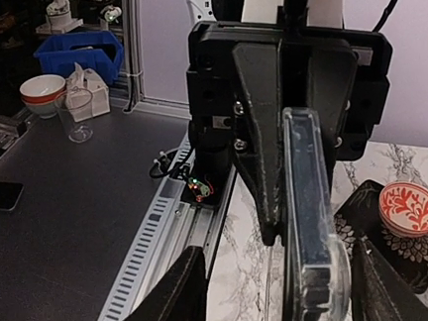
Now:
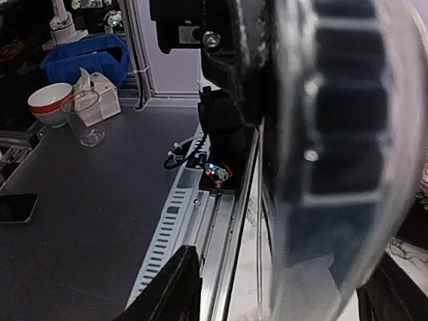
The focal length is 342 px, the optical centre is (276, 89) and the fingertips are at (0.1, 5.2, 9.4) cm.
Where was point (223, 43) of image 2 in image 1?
[248, 148]
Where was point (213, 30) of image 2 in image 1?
[241, 138]
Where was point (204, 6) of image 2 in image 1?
[235, 120]
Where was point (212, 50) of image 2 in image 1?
[240, 151]
